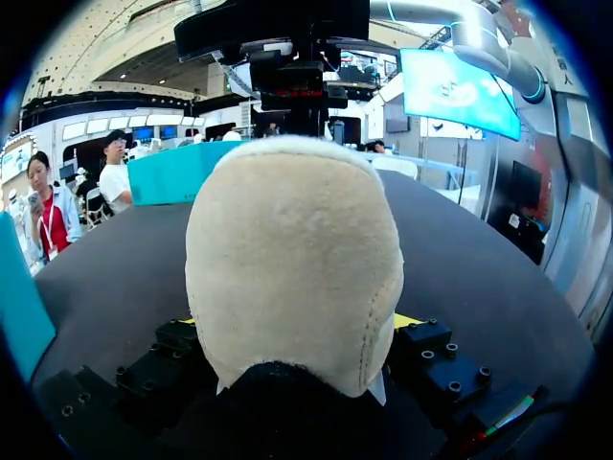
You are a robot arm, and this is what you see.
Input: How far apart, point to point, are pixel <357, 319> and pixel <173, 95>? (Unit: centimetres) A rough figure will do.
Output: 883
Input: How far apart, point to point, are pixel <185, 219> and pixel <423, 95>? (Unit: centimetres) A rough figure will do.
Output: 176
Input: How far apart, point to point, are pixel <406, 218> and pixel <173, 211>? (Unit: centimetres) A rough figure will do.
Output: 48
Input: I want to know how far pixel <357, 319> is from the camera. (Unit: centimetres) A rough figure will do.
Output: 5
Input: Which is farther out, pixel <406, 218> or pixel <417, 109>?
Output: pixel <417, 109>
